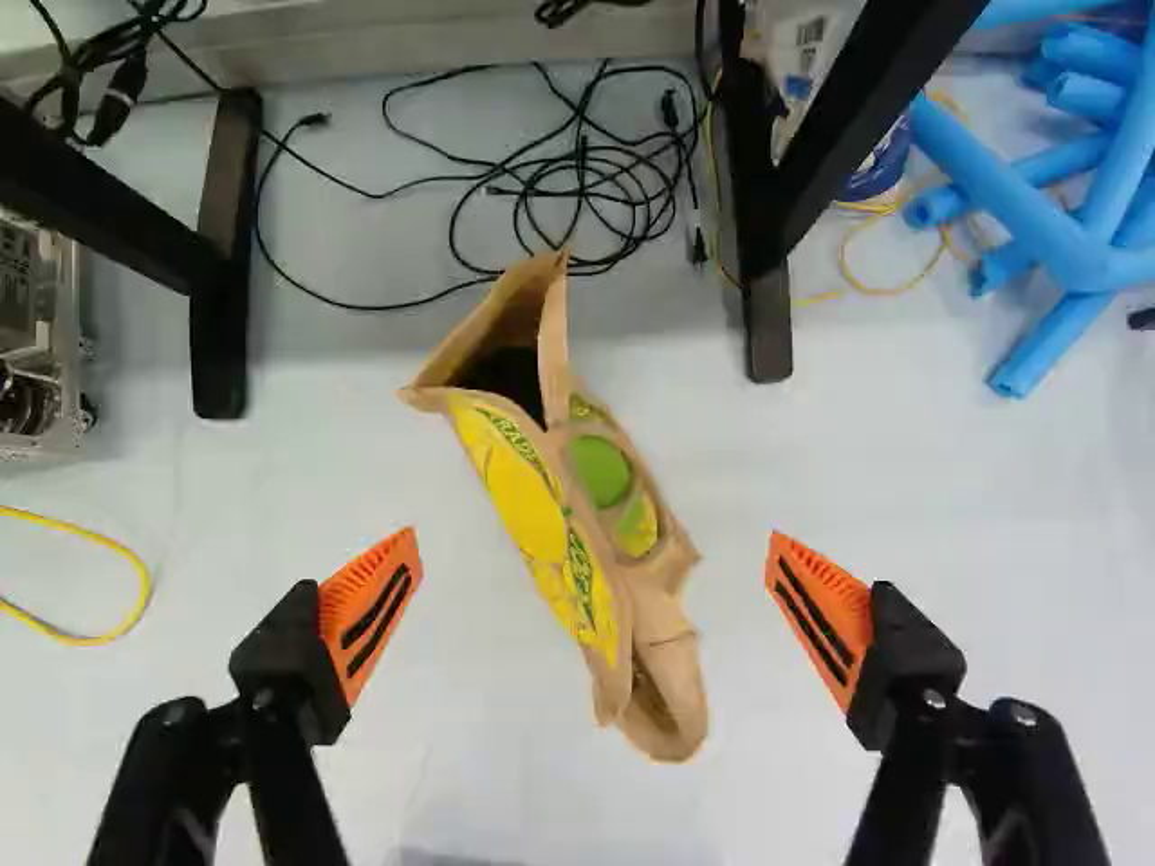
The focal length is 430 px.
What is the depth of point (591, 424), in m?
0.495
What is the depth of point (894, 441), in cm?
70.8
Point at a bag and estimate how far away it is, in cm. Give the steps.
Location: (607, 554)
Endpoints: (476, 309), (675, 760)
Apparent size = sqrt((675 - 476)^2 + (760 - 309)^2) = 493 px
Real size ≈ 44.4 cm
Depth = focal length * real size / apparent size = 430 * 44.4 / 493 = 38.7 cm
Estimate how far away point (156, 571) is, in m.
0.666
